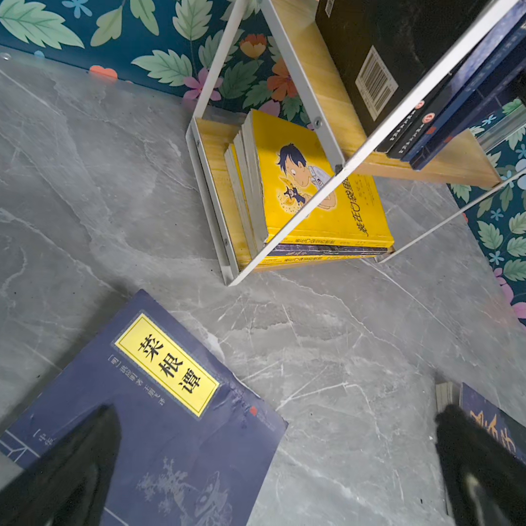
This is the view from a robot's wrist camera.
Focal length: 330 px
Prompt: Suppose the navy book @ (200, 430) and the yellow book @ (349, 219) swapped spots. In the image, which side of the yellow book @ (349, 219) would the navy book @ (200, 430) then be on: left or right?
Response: right

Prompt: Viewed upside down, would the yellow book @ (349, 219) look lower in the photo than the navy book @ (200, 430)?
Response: yes

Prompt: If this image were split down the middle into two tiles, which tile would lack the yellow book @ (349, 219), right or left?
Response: left

